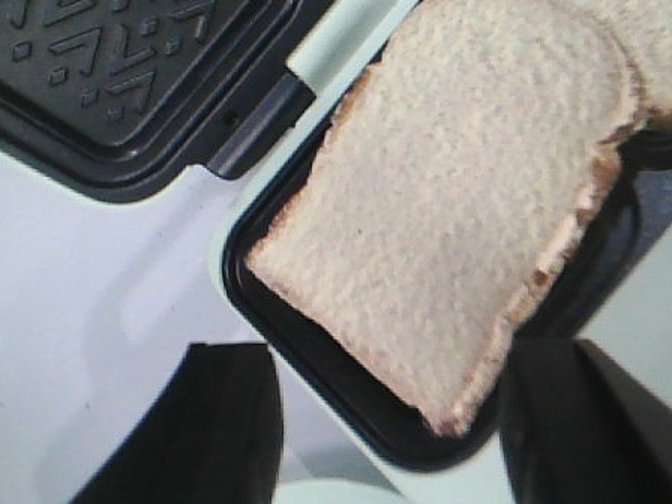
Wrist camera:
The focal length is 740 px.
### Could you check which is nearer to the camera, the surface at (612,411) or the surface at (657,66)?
surface at (612,411)

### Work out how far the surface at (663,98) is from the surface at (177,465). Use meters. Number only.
0.197

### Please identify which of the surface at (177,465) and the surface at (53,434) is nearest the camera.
surface at (177,465)

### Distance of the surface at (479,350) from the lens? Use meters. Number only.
0.214

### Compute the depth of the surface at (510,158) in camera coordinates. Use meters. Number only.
0.214

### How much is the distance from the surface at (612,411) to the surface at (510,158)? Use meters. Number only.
0.131

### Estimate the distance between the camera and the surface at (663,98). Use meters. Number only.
0.226

